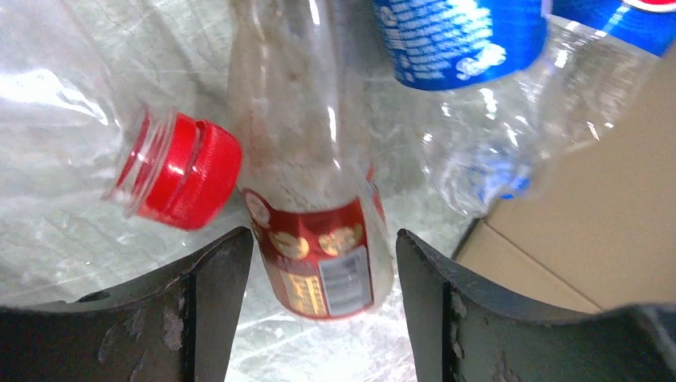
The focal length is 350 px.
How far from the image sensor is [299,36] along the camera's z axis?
0.096 metres

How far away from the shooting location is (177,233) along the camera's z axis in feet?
0.481

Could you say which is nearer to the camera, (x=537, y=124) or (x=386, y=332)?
(x=537, y=124)

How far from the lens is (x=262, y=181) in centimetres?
10.9

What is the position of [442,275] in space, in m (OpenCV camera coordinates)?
(0.028, 0.022, 0.092)

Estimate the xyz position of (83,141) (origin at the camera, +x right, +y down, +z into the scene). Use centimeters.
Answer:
(-8.4, -1.6, 11.3)

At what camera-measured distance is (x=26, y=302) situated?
13.1cm

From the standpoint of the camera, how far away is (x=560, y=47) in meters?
0.157

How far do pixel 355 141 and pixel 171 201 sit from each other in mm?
57

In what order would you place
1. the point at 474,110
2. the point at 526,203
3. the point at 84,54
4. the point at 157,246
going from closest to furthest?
the point at 84,54
the point at 474,110
the point at 157,246
the point at 526,203

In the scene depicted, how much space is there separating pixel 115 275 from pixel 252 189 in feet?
0.264

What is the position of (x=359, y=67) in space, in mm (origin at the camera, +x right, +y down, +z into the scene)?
(9, -53, 148)

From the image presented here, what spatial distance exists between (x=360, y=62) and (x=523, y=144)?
0.073 m

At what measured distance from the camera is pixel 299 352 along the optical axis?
23.8cm

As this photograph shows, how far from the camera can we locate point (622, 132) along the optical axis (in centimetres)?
17.9

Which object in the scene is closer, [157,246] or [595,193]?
[157,246]

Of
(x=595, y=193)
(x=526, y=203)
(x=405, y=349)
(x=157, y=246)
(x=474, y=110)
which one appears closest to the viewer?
(x=474, y=110)

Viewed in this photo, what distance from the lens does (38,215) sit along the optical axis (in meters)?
0.118

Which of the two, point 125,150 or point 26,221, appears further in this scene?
point 26,221

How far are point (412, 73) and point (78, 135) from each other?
115 mm

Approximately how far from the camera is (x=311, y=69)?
3.90 inches

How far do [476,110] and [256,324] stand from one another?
16.4 centimetres

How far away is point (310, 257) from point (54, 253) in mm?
96
